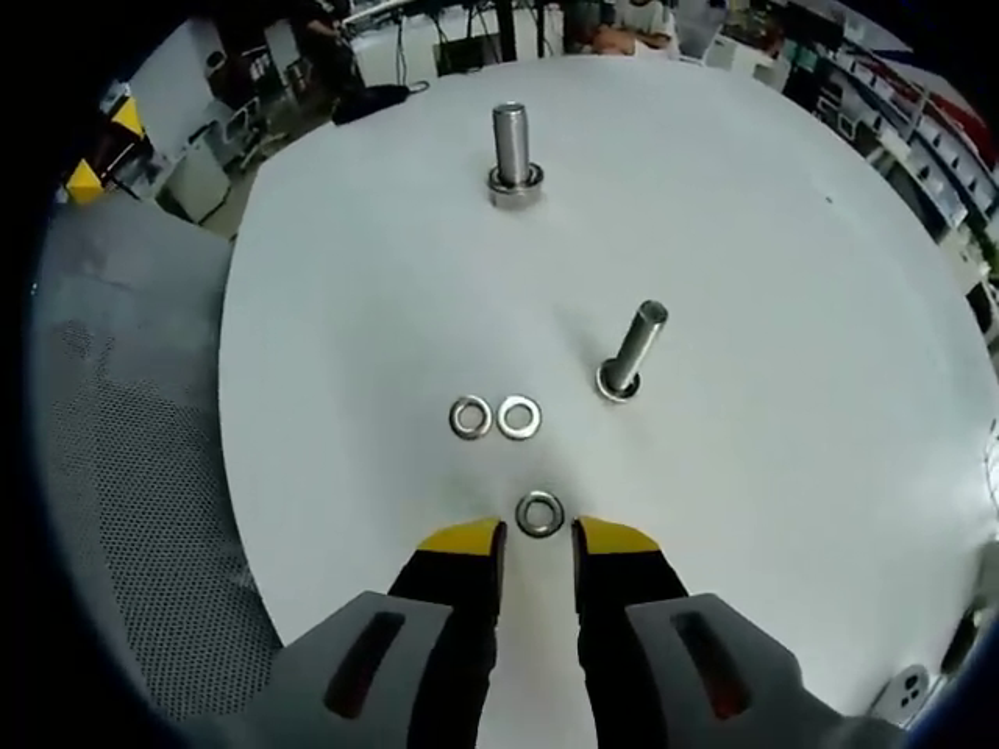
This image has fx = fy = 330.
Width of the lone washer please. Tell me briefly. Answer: Looks like 19 mm.
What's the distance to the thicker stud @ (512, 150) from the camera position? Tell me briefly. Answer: Depth: 154 mm.
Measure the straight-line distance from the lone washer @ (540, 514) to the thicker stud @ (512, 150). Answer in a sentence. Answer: That's roughly 184 mm.
